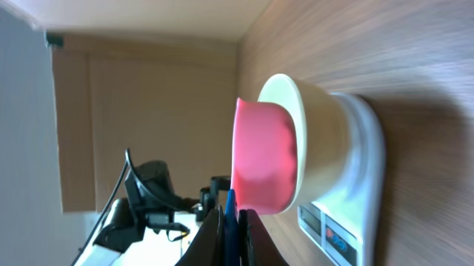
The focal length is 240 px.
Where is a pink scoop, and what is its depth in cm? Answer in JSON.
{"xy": [264, 142], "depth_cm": 12.8}
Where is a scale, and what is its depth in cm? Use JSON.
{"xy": [338, 219], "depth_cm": 29.3}
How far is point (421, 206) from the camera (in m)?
0.213
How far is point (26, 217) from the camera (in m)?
1.692
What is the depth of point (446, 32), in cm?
19.5
